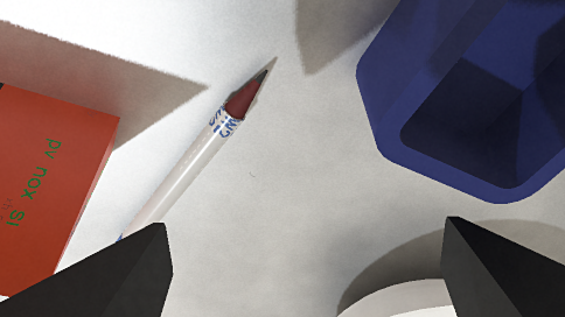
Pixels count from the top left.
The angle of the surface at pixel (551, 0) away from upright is 90°.
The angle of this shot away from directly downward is 40°.
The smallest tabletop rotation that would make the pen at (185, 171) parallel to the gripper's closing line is 51°.
